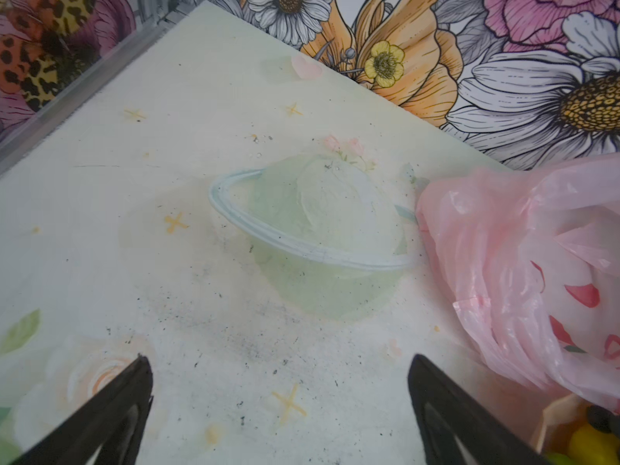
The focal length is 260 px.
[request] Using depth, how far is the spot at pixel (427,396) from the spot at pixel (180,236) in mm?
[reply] 225
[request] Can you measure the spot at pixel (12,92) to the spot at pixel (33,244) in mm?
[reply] 146
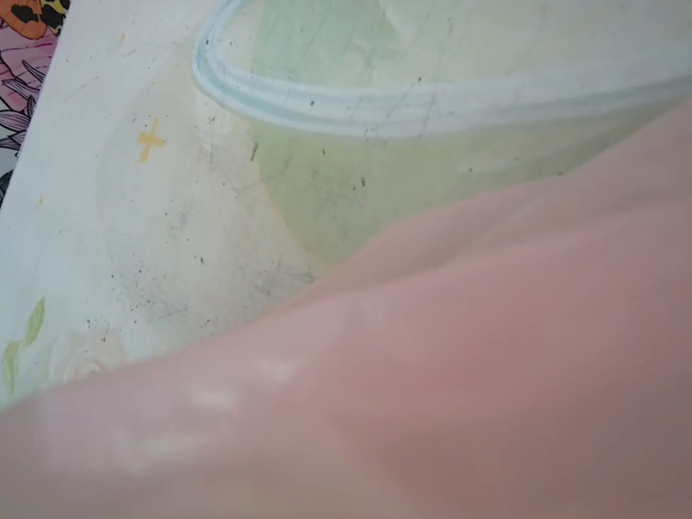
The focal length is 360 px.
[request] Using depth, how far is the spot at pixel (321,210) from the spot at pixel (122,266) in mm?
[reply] 125
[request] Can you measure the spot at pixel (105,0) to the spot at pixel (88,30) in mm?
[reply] 22
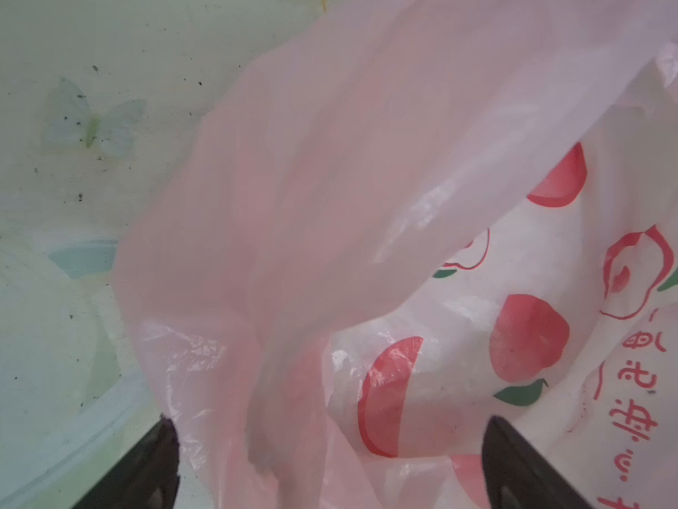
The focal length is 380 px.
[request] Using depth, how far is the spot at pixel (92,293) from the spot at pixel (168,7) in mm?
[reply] 150
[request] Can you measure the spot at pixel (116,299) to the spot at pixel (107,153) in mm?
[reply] 69
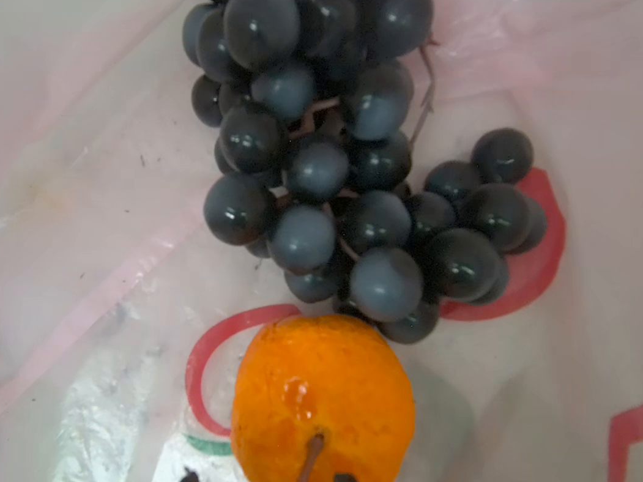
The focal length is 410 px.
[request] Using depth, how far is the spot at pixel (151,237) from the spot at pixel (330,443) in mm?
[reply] 97
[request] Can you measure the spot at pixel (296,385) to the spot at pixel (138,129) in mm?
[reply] 116
